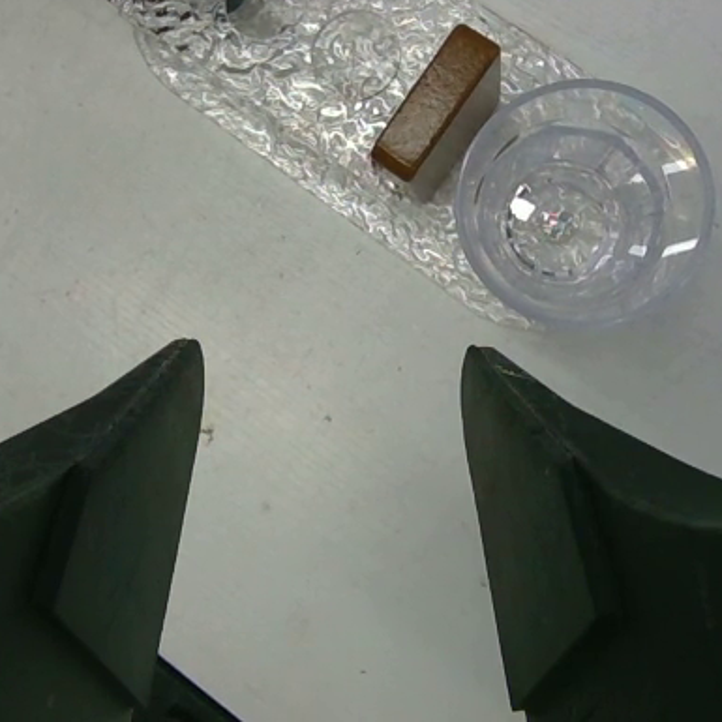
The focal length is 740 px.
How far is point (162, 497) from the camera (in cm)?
11.7
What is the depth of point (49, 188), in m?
0.39
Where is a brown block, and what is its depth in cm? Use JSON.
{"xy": [452, 98], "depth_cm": 26.5}
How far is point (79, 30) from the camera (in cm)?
38.6
